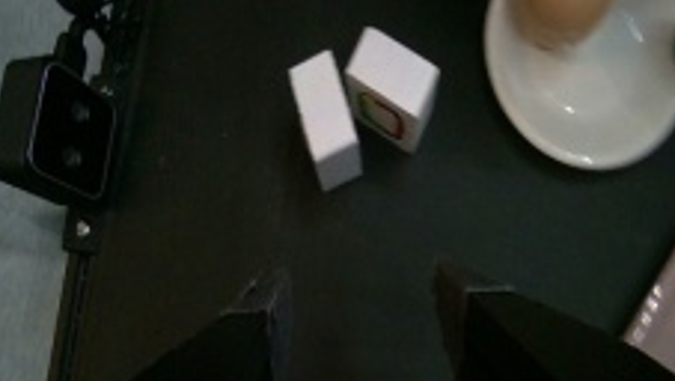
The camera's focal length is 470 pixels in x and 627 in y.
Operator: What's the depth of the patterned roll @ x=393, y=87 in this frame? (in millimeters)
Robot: 269 millimeters
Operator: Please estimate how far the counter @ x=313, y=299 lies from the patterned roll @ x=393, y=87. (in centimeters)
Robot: 10.5 centimeters
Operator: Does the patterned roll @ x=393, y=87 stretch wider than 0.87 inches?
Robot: yes
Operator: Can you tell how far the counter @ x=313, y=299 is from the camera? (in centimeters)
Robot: 28.4 centimeters
